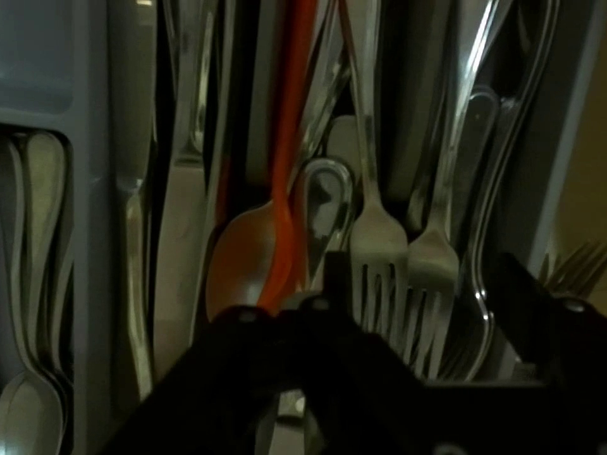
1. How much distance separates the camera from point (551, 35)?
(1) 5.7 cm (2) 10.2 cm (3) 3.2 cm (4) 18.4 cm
4
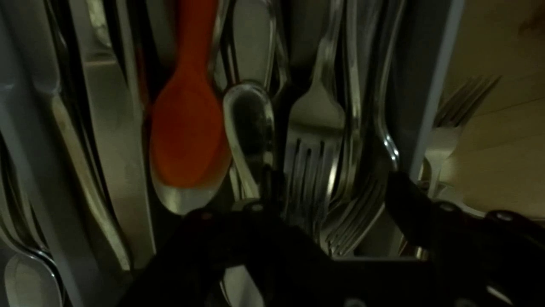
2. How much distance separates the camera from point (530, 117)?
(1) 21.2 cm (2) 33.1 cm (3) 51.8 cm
1
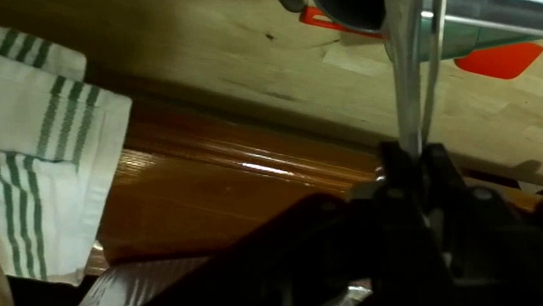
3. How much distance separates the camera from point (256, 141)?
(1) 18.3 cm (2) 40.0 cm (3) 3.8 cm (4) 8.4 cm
2
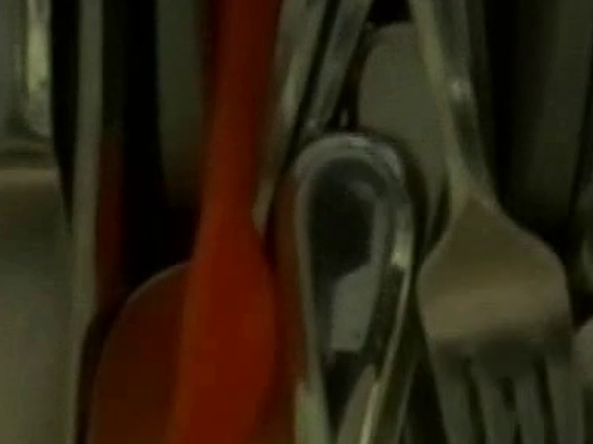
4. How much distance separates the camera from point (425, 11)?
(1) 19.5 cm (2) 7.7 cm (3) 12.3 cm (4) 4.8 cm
1
